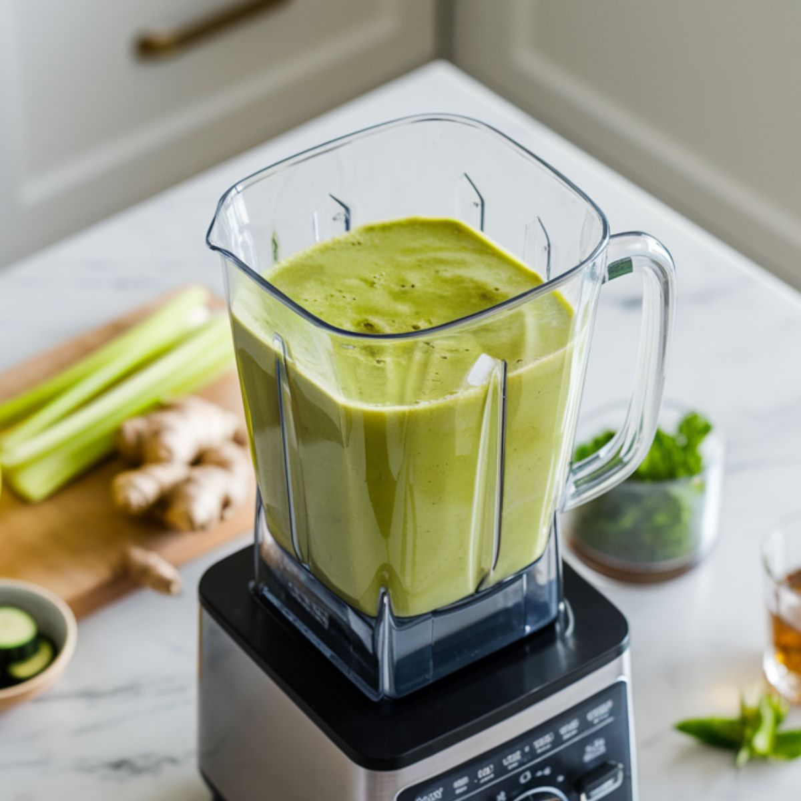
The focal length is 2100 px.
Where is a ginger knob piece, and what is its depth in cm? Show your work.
Pixel: (177, 432)
Opposite edges: (117, 443), (239, 419)
Size in the image = √((239 − 117)² + (443 − 419)²) = 124 px
True size ≈ 8.0 cm
Depth = focal length × true size / size in the image = 2100 × 8.0 / 124 = 135.5 cm
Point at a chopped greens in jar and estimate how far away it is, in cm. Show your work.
Pixel: (649, 500)
Opposite edges: (603, 556), (710, 424)
Size in the image = √((710 − 603)² + (556 − 424)²) = 170 px
True size ≈ 10.2 cm
Depth = focal length × true size / size in the image = 2100 × 10.2 / 170 = 126.0 cm
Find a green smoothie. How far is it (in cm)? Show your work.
Pixel: (408, 410)
Opposite edges: (382, 224), (430, 609)
Size in the image = √((430 − 382)² + (609 − 224)²) = 388 px
True size ≈ 18.4 cm
Depth = focal length × true size / size in the image = 2100 × 18.4 / 388 = 99.6 cm
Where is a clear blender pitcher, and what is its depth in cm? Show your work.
Pixel: (427, 403)
Opposite edges: (403, 691), (447, 115)
Size in the image = √((447 − 403)² + (691 − 115)²) = 578 px
True size ≈ 28.1 cm
Depth = focal length × true size / size in the image = 2100 × 28.1 / 578 = 102.1 cm
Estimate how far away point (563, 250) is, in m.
1.027
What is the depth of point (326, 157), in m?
1.064
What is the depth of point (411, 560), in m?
1.009
